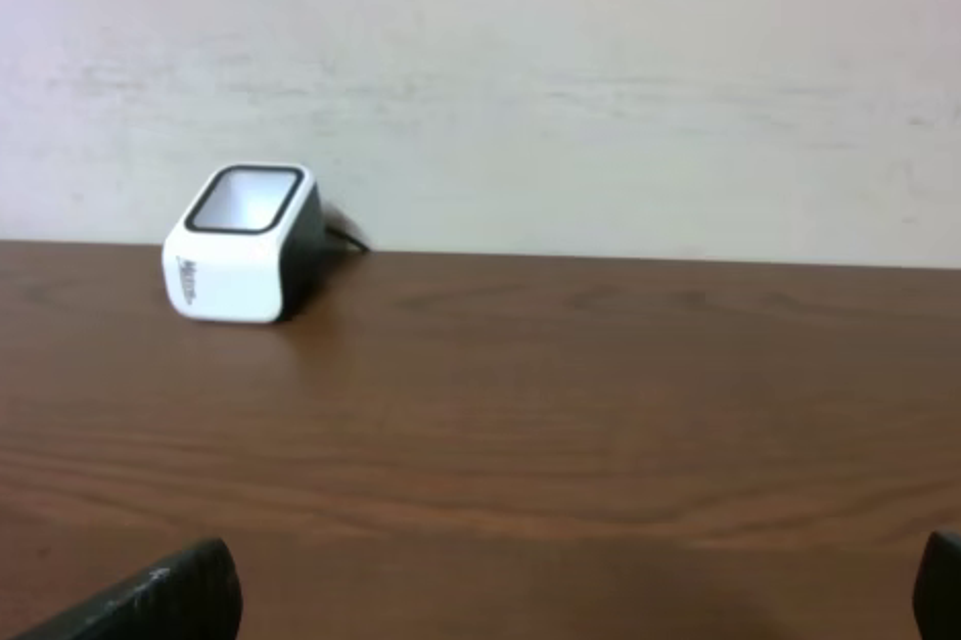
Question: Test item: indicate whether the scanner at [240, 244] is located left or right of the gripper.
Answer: Left.

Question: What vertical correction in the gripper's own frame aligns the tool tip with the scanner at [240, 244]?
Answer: It's 4.7 centimeters down.

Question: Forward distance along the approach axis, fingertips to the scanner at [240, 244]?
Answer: That'd be 38.0 centimeters.

